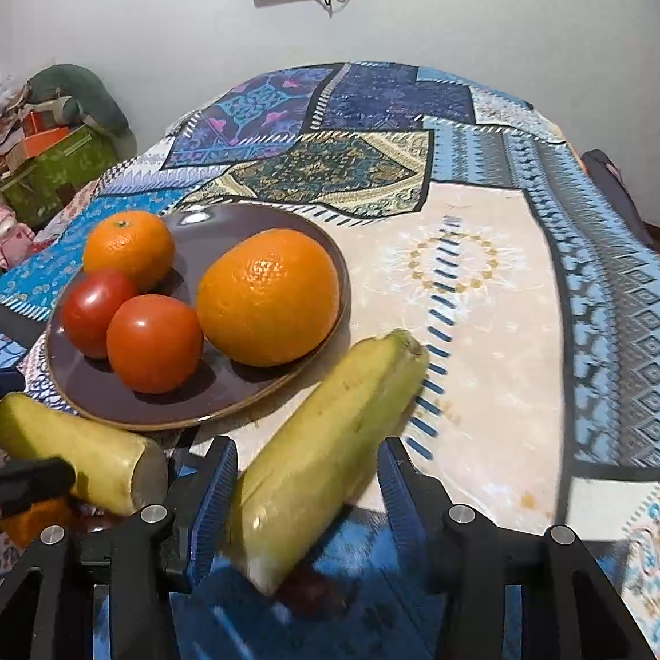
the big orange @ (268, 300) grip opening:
64 mm.
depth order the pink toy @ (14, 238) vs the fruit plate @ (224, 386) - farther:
The pink toy.
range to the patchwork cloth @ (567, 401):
125 mm.
